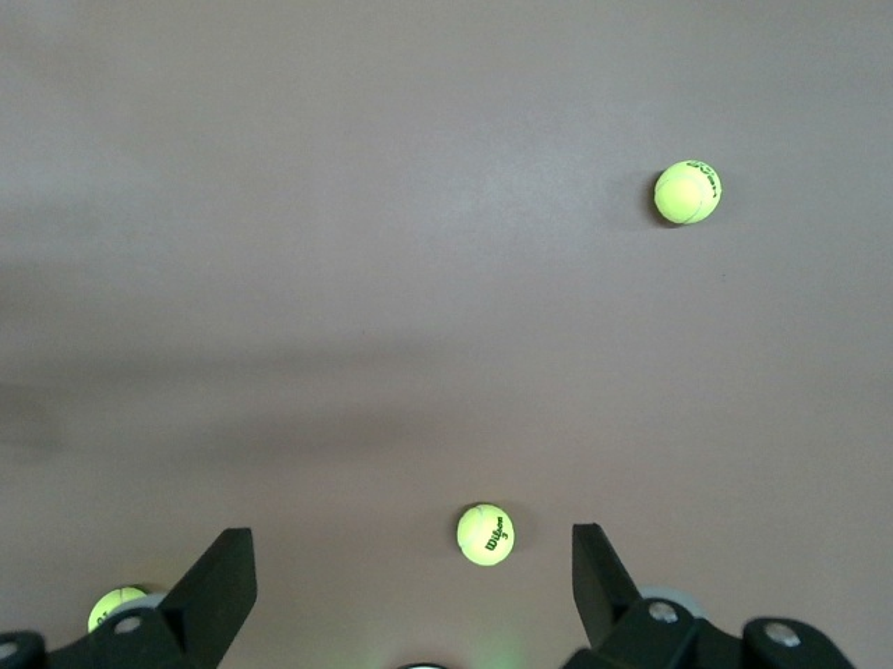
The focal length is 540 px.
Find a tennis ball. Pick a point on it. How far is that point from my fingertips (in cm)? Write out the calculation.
Where the fingertips would meet: at (414, 533), depth ~ 16.4 cm
Tennis ball: at (687, 188), depth ~ 56.2 cm
Forward = object depth - fingertip depth = 56.2 - 16.4 = 39.8 cm
Right of the fingertips ~ 25.9 cm
Down from the fingertips ~ -21.5 cm
Distance = sqrt(forward**2 + right**2 + down**2) = sqrt(39.8**2 + 25.9**2 + (-21.5)**2) = 52.1 cm
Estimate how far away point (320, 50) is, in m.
0.596
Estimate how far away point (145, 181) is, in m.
0.618
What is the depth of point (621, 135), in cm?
60.9
